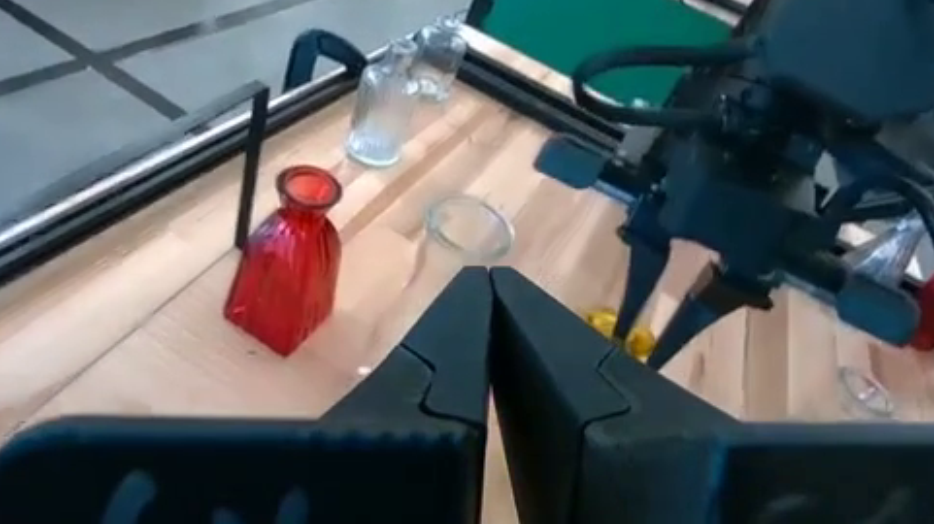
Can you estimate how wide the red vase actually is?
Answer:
58 mm wide.
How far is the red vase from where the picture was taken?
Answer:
364 mm from the camera.
